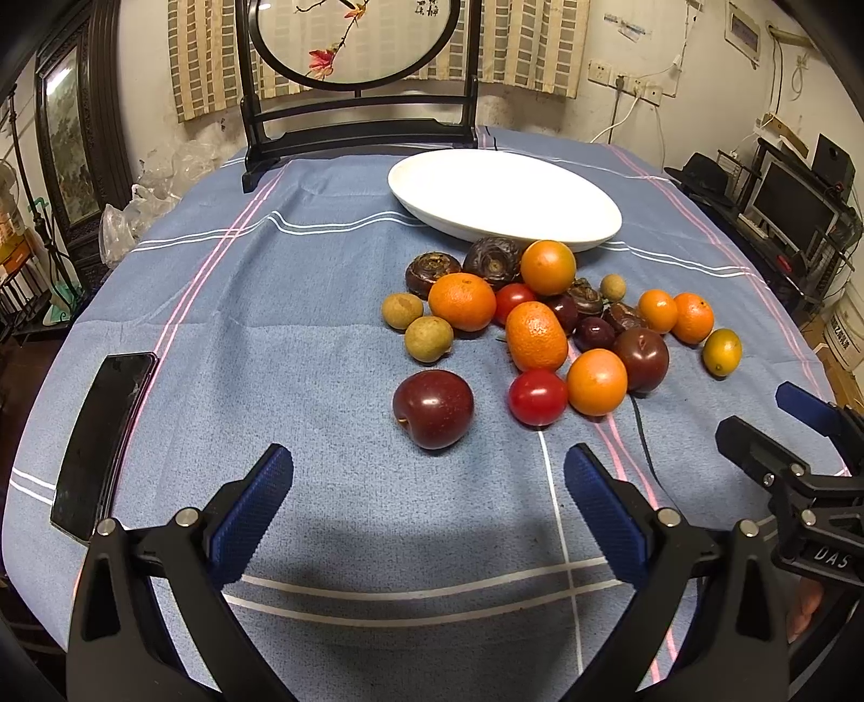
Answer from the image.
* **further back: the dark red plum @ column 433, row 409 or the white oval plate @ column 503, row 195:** The white oval plate.
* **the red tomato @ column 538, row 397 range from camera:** 16.2 centimetres.
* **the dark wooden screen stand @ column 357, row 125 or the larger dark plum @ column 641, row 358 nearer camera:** The larger dark plum.
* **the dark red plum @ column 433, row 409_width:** 3.6 centimetres.
